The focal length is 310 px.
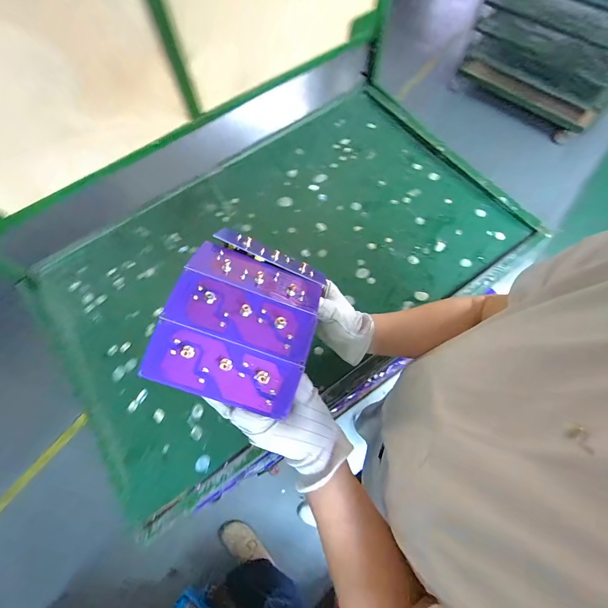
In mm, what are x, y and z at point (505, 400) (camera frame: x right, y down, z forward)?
(155, 74, 235)

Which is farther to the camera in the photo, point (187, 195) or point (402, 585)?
point (187, 195)

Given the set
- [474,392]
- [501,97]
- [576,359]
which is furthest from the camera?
[501,97]

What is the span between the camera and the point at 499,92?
6.499 feet

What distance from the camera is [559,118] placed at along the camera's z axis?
6.200ft

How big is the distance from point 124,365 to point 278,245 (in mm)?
349

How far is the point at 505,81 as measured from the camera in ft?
6.313

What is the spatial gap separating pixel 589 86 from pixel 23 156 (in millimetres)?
2548

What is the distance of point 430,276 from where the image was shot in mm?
561

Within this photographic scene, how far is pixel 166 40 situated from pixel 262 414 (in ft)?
1.682

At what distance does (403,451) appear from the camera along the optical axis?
302 mm

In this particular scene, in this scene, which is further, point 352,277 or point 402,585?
point 352,277

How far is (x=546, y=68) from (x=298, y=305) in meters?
2.397

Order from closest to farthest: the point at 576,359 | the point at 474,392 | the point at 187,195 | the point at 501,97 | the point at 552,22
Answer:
the point at 576,359, the point at 474,392, the point at 187,195, the point at 552,22, the point at 501,97

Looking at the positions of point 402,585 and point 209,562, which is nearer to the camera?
point 402,585

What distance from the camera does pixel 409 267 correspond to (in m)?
0.572

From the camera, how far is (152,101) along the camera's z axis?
0.494 meters

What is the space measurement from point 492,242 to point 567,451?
48.6 cm

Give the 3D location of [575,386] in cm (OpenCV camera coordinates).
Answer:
(18.4, 5.6, 20.8)

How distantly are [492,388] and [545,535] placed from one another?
3.93 inches

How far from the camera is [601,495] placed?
0.549 feet

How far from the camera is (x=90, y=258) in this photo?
1.997 ft

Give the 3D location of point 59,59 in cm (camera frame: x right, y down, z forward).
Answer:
(-31.5, -31.4, 39.4)
